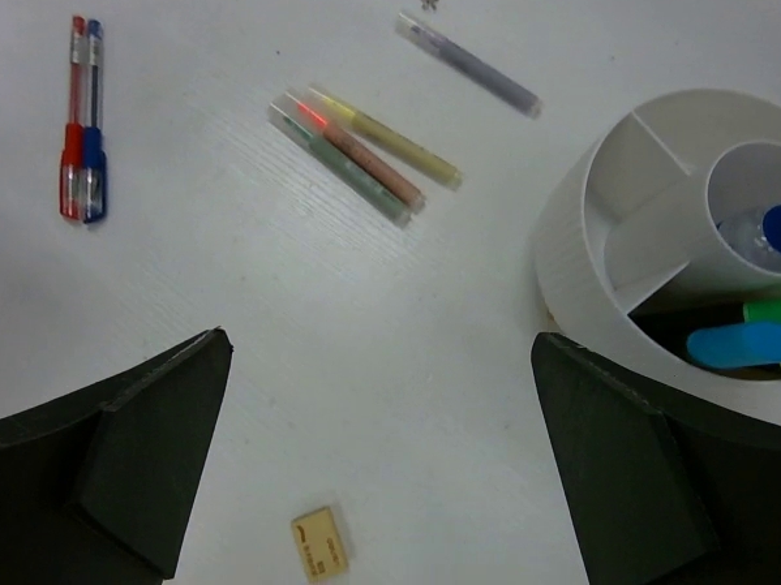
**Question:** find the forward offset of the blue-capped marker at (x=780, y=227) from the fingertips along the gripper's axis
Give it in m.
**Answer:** 0.069

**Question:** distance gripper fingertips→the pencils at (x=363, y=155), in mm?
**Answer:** 205

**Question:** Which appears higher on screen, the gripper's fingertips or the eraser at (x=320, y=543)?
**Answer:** the gripper's fingertips

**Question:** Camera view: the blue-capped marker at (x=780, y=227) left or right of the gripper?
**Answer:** right

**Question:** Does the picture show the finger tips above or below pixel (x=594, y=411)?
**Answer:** above

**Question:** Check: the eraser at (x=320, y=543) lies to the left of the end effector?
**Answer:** yes

